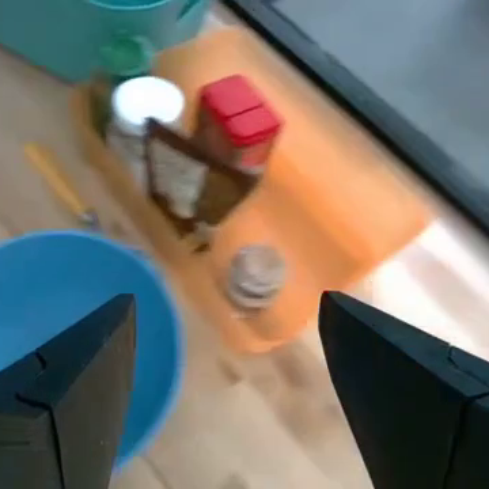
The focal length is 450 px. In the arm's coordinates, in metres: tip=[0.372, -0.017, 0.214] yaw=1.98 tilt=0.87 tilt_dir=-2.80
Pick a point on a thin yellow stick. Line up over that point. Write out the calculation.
Thin yellow stick: pixel (59, 184)
Going straight down, the gripper lands at: (185, 427)
Error right in the picture ~ -0.112 m
Error up in the picture ~ 0.191 m
Picture right, in the arm's axes = (cos(yaw), sin(yaw)) = (cos(1.98), sin(1.98)) = (-0.398, 0.917)
Picture up, in the arm's axes = (-sin(yaw), cos(yaw)) = (-0.917, -0.398)
Move = error right * picture right + error up * picture up = -0.112 * (-0.398, 0.917) + 0.191 * (-0.917, -0.398) = (-0.131, -0.179) m
Target = tip + move = (0.372, -0.017) + (-0.131, -0.179) = (0.241, -0.196) m
Length of the move = sqrt((-0.131)**2 + (-0.179)**2) = 0.222 m
Lined up already (within 0.02 m)? 0.222 >= 0.02, so no
